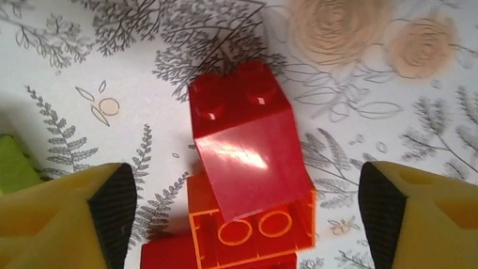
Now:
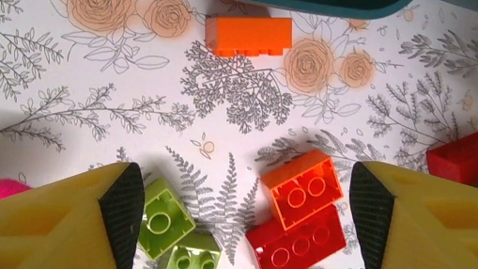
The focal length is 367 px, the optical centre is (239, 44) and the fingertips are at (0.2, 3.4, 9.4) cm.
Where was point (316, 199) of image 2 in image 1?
[269, 242]
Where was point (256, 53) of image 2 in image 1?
out of view
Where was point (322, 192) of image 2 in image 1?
[282, 233]
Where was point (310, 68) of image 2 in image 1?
[339, 22]
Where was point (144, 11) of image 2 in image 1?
out of view
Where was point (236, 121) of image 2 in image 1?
[170, 78]
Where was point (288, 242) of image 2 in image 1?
out of view
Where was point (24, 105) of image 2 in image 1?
out of view
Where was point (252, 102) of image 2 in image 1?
[208, 54]
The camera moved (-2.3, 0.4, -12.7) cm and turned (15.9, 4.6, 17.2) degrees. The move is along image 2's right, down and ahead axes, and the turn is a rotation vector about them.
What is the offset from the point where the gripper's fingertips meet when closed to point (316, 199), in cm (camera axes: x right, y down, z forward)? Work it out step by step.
Same point in image 1: (269, 242)
Lens distortion: small
With the camera's turn undone = (269, 242) rotated by (-15.9, -4.6, -17.2) degrees = (329, 377)
Parallax in y = 377 - 199 = 178 px
Pixels from centre = 377 - 44 = 333 px
Depth = (focal length * move down - pixels from centre * move ahead) / parallax = (367 * 0.4 - 333 * (-12.7)) / 178 = (146.8 - (-4229.1)) / 178 = 4375.9 / 178 = 24.6 cm
Right of the camera = (x - centre x) * depth / focal length = (316 - 239) * 24.6 / 367 = 5.2 cm
Down from the camera = (y - centre y) * depth / focal length = (199 - 44) * 24.6 / 367 = 10.4 cm
From the fingertips = (right, down, depth) - fingertips = (5.2, 10.4, 24.6) - (0.2, 3.4, 9.4) = (5.0, 7.0, 15.2) cm
If I closed now, would that point be between the fingertips? no
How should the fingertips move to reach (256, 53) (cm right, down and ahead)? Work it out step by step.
Same point in image 1: out of view, so can't triangulate
Estimated depth: about 22.4 cm
Right of the camera = (x - centre x) * depth / focal length = (256 - 239) * 22.4 / 367 = 1.0 cm
Down from the camera = (y - centre y) * depth / focal length = (53 - 44) * 22.4 / 367 = 0.5 cm
From the fingertips = (right, down, depth) - fingertips = (1.0, 0.5, 22.4) - (0.2, 3.4, 9.4) = (0.8, -2.9, 13.0) cm
If I closed now, would that point be between the fingertips? no
